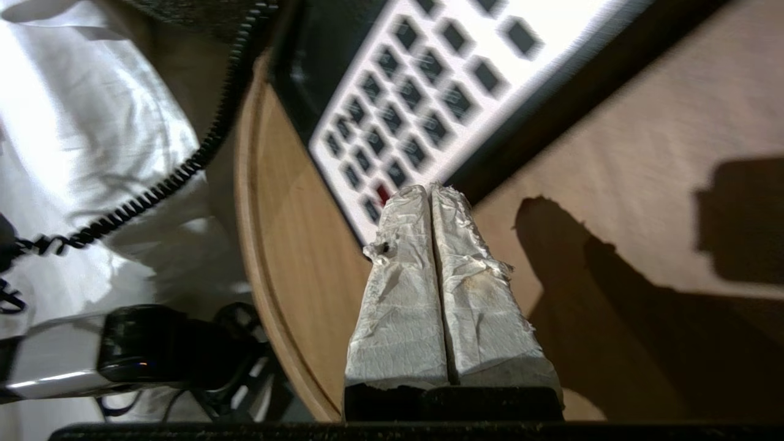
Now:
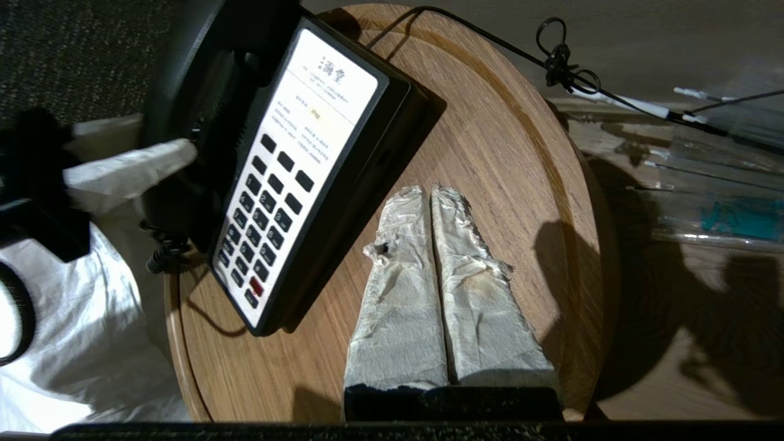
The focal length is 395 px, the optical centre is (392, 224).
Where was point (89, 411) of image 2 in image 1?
[150, 273]
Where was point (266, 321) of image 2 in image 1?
hidden
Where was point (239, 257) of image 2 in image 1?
[361, 148]
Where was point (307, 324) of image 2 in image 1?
hidden
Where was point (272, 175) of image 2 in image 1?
[450, 20]
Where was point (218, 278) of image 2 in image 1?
[317, 166]
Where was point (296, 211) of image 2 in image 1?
[491, 90]
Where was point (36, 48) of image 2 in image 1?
out of view
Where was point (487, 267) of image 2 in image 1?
on the gripper
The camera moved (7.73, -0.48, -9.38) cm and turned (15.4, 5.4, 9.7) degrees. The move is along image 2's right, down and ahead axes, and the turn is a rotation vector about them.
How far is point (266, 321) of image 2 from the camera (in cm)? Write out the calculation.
Same point in image 1: hidden, so can't triangulate
Depth ≈ 27.8 cm
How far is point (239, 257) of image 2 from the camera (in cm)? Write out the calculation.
Same point in image 1: (361, 148)
Lens distortion: small
Corrected for the turn = (361, 148) rotated by (-15.4, -5.4, -9.7) degrees = (320, 264)
Parallax in x = 320 - 239 = 81 px
Pixels from centre = 320 - 392 = -72 px
Depth = (focal length · move right - pixels from centre · move ahead) / parallax = (395 · 7.73 - (-72) · (-9.38)) / 81 = (3053.35 - 675.36) / 81 = 2377.99 / 81 = 29.4 cm
